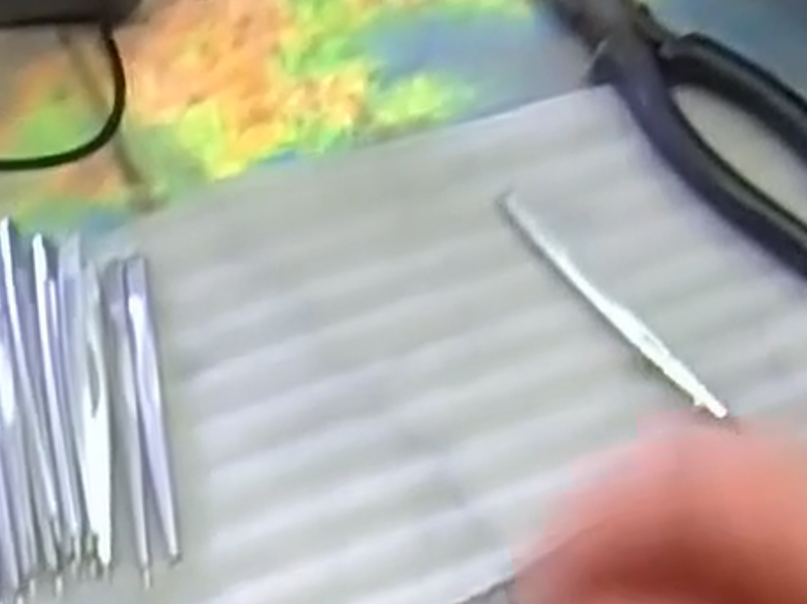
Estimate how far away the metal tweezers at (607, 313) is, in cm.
43.0
